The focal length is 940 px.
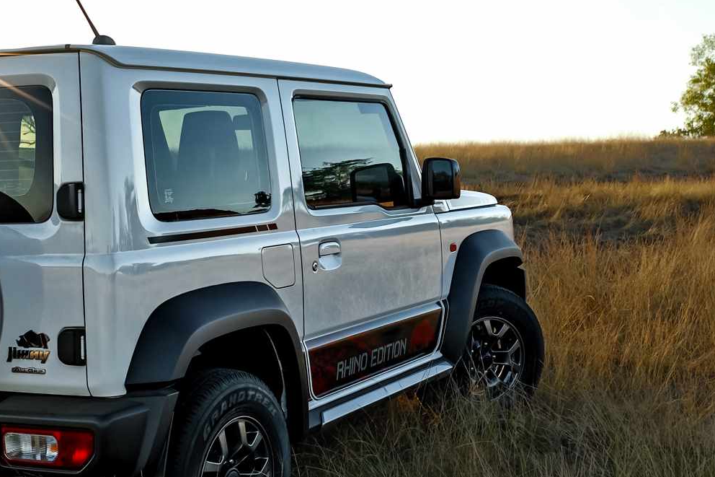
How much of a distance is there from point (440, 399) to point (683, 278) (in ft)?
12.9

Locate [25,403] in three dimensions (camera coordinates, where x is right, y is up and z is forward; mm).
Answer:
(-1010, -504, 2770)

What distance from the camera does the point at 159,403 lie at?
112 inches

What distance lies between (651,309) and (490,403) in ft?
9.97

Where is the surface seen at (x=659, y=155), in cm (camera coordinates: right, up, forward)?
(709, 197, 2312)

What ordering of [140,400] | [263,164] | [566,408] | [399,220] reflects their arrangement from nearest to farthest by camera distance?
[140,400]
[263,164]
[399,220]
[566,408]

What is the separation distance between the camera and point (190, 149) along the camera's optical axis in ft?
11.0

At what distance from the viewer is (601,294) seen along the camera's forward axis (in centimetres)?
780

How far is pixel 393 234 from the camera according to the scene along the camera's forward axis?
433 centimetres

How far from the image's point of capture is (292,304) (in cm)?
361

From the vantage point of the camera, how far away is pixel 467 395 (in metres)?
5.11

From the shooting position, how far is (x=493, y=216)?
5.43 metres

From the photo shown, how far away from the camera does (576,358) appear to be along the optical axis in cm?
618

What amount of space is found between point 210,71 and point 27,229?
931 millimetres

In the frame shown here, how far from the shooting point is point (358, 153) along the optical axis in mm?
4354

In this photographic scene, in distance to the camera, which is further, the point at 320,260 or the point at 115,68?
the point at 320,260

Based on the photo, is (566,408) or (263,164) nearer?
(263,164)

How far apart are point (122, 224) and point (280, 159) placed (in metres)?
1.02

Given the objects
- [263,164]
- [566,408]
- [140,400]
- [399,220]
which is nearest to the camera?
[140,400]

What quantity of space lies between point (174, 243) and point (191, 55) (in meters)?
0.71

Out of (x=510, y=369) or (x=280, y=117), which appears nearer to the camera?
(x=280, y=117)

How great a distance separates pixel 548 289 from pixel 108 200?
18.4 ft

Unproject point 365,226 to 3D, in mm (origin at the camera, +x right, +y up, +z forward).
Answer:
(32, 51, 4139)
